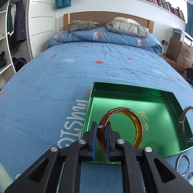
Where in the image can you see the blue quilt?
[50, 89]

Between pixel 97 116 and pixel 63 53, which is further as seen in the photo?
pixel 63 53

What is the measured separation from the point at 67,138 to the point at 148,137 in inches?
7.41

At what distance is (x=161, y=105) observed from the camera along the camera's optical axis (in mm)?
247

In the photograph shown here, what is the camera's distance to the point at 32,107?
240 millimetres

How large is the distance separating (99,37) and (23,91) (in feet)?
3.229

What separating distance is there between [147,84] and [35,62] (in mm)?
743

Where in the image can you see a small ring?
(191,175)

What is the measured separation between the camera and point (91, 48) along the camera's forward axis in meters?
0.723

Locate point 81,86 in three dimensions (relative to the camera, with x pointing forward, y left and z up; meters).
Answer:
(0.309, 0.050, 0.034)

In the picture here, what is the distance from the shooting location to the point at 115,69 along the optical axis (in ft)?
1.377

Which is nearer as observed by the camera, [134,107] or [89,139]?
[89,139]

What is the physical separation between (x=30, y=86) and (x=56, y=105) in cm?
20.3

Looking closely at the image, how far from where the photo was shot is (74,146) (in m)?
0.066

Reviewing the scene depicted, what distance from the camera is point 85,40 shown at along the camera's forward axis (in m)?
0.987

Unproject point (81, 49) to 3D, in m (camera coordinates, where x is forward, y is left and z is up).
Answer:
(0.683, 0.128, 0.389)

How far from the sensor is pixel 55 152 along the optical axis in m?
0.057

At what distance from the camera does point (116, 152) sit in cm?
6.3

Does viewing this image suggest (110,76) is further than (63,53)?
No
